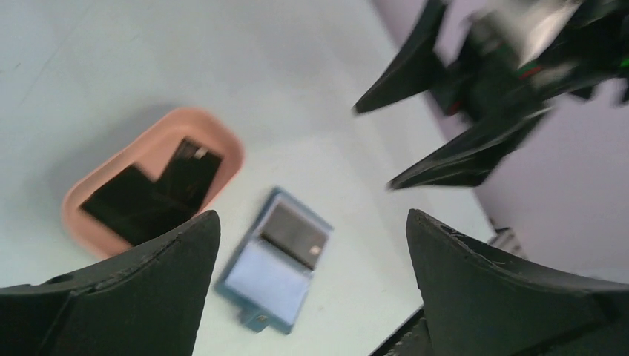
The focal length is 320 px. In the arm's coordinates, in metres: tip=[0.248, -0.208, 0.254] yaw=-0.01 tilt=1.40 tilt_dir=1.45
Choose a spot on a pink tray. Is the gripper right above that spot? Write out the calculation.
Pink tray: at (229, 140)
Spot straight below the gripper: (187, 288)
Gap right in the image ≈ 0.012 m
Gap up in the image ≈ 0.171 m
Image right, in the arm's axes = (cos(yaw), sin(yaw)) = (cos(-0.01), sin(-0.01)) = (1.000, -0.010)
Image up, in the arm's axes = (-sin(yaw), cos(yaw)) = (0.010, 1.000)
Move = gap right · image right + gap up · image up = 0.012 · (1.000, -0.010) + 0.171 · (0.010, 1.000) = (0.014, 0.171) m
Goal = tip + move = (0.248, -0.208) + (0.014, 0.171) = (0.262, -0.037) m
Distance to move = √(0.014² + 0.171²) = 0.172 m
Lined up (within 0.02 m)? 0.172 ≥ 0.02, so no
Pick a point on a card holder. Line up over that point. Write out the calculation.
Card holder: at (276, 267)
Spot straight below the gripper: (187, 288)
Gap right in the image ≈ 0.097 m
Gap up in the image ≈ 0.031 m
Image right, in the arm's axes = (cos(yaw), sin(yaw)) = (cos(-0.01), sin(-0.01)) = (1.000, -0.010)
Image up, in the arm's axes = (-sin(yaw), cos(yaw)) = (0.010, 1.000)
Move = gap right · image right + gap up · image up = 0.097 · (1.000, -0.010) + 0.031 · (0.010, 1.000) = (0.097, 0.030) m
Goal = tip + move = (0.248, -0.208) + (0.097, 0.030) = (0.345, -0.178) m
Distance to move = √(0.097² + 0.030²) = 0.102 m
Lined up before the move (within 0.02 m)? 0.102 ≥ 0.02, so no
